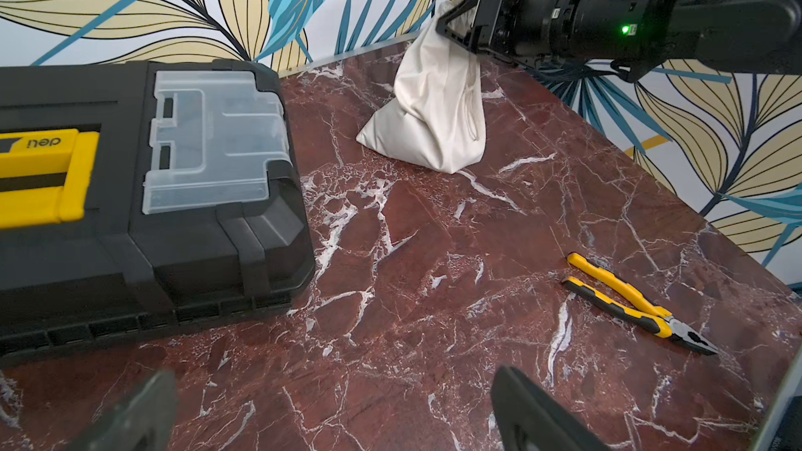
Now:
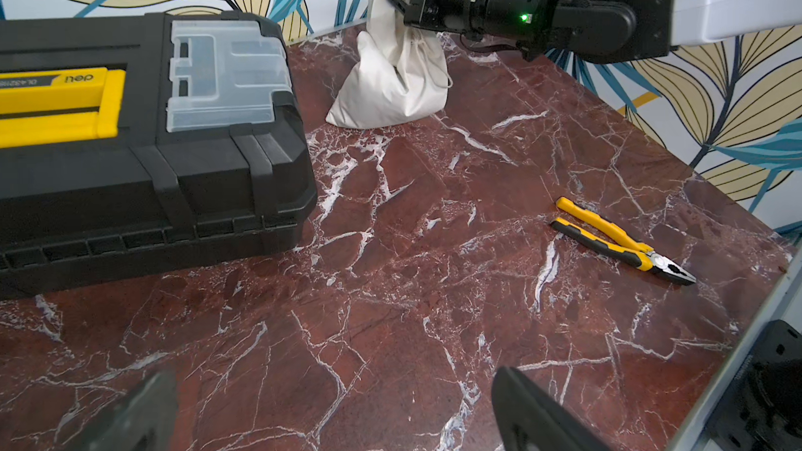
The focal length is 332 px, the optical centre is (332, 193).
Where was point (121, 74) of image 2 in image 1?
[93, 138]
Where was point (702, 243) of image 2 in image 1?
[719, 304]
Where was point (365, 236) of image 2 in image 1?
[365, 296]
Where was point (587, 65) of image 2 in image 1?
[594, 103]
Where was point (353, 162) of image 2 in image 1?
[353, 209]
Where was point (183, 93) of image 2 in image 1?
[164, 165]
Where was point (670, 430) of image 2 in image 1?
out of view
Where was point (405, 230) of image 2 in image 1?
[409, 289]
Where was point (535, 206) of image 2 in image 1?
[545, 261]
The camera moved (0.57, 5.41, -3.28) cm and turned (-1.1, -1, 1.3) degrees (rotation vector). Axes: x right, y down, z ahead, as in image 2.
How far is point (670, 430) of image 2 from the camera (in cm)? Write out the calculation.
In image 1: out of view, so can't triangulate
Depth: about 34.5 cm
